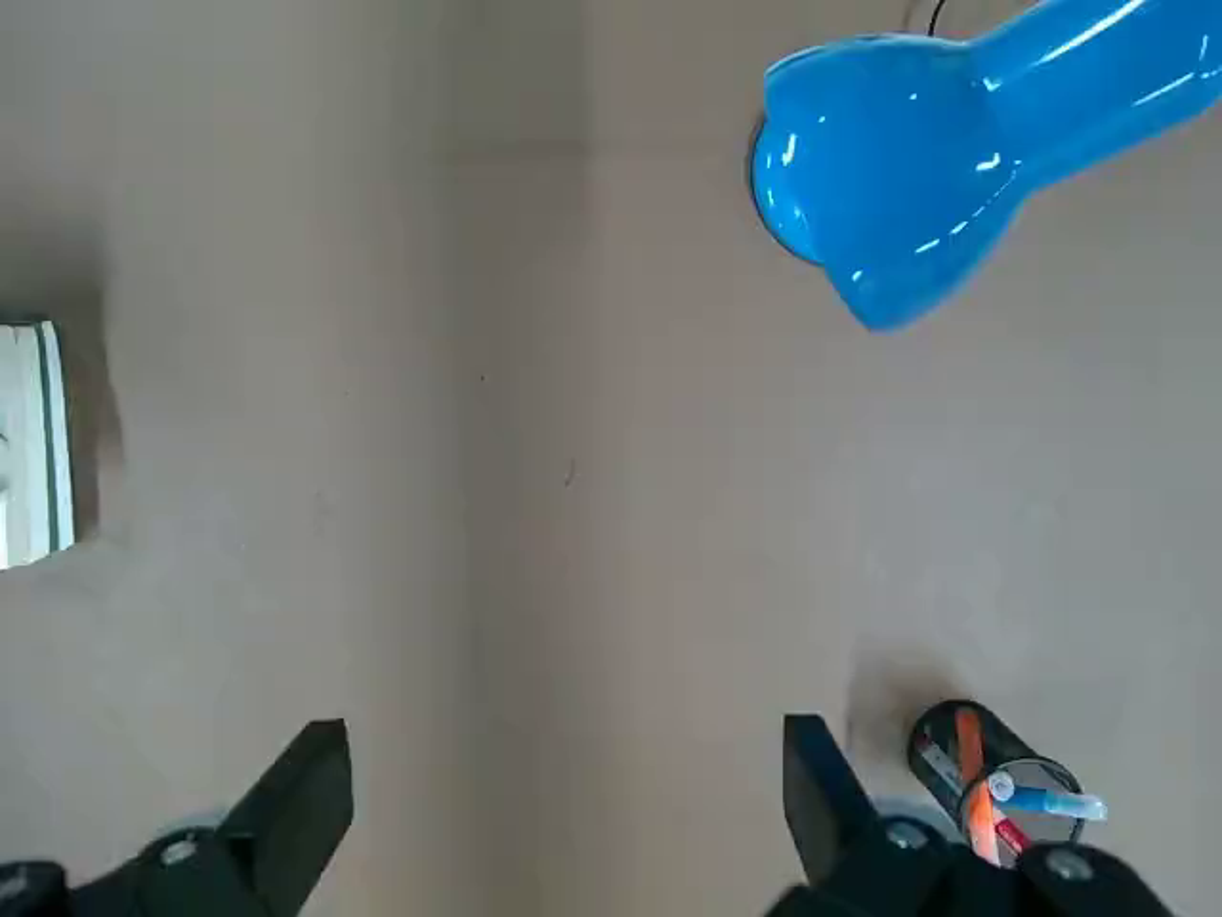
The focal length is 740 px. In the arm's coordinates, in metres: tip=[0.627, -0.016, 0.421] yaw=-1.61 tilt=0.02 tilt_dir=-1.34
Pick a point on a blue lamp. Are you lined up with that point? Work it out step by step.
Blue lamp: at (902, 151)
Where the gripper would land: (593, 474)
Gap right in the picture: about 0.104 m
Gap up in the picture: about 0.142 m
Picture right, in the arm's axes = (cos(yaw), sin(yaw)) = (cos(-1.61), sin(-1.61)) = (-0.039, -0.999)
Picture up, in the arm's axes = (-sin(yaw), cos(yaw)) = (0.999, -0.039)
Move = gap right * picture right + gap up * picture up = 0.104 * (-0.039, -0.999) + 0.142 * (0.999, -0.039) = (0.138, -0.109) m
Goal = tip + move = (0.627, -0.016) + (0.138, -0.109) = (0.765, -0.125) m
Distance to move = sqrt(0.138^2 + (-0.109)^2) = 0.176 m
Lined up (within 0.02 m)? 0.176 >= 0.02, so no
